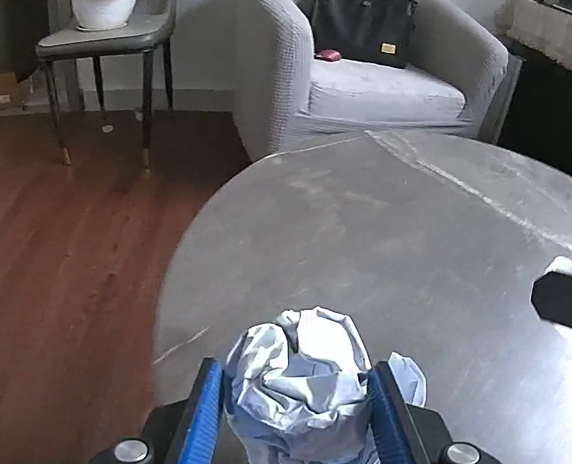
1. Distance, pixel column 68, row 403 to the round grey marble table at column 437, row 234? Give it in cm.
Taking depth into account, pixel column 68, row 403 and the round grey marble table at column 437, row 234 are 70.9 cm apart.
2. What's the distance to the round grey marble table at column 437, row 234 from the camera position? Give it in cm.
The round grey marble table at column 437, row 234 has a depth from the camera of 28.5 cm.
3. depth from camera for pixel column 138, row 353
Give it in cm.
Looking through the camera, pixel column 138, row 353 is about 77.9 cm away.
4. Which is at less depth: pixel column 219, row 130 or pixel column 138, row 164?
Of pixel column 219, row 130 and pixel column 138, row 164, nearest the camera position is pixel column 138, row 164.
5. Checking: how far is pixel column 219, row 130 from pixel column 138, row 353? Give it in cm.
The distance from pixel column 219, row 130 to pixel column 138, row 353 is 99.7 cm.
